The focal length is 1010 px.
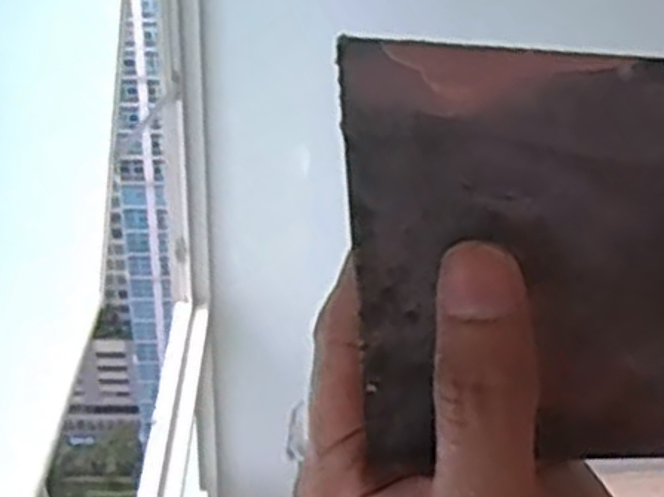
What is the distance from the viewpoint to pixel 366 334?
0.228m

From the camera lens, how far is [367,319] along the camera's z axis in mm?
227

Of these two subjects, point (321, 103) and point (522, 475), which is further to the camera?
point (321, 103)

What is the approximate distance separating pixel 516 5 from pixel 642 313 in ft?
5.565

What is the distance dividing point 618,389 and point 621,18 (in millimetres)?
1732

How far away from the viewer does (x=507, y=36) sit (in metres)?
1.884

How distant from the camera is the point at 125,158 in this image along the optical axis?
1.745 m

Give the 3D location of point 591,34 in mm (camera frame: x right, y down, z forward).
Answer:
(484, -398, 1865)

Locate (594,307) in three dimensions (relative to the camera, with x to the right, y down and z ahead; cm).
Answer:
(6.2, 1.4, 23.7)

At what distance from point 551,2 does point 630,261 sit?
5.644 ft

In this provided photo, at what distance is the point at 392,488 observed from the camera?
23.8cm

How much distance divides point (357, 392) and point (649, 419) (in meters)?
0.075

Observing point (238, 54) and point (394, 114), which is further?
point (238, 54)

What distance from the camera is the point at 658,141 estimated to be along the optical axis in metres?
0.226

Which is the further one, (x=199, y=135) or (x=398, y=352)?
(x=199, y=135)

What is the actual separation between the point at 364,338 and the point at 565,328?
0.159ft

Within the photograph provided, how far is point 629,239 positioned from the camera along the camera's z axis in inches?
9.18

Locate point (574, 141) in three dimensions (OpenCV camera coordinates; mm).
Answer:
(53, -24, 221)

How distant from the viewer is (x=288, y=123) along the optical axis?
1.825 meters

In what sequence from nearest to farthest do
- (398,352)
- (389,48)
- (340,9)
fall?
(389,48) → (398,352) → (340,9)

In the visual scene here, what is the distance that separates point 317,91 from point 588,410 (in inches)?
63.43

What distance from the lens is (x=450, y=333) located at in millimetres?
221

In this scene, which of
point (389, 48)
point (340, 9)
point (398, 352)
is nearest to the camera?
point (389, 48)
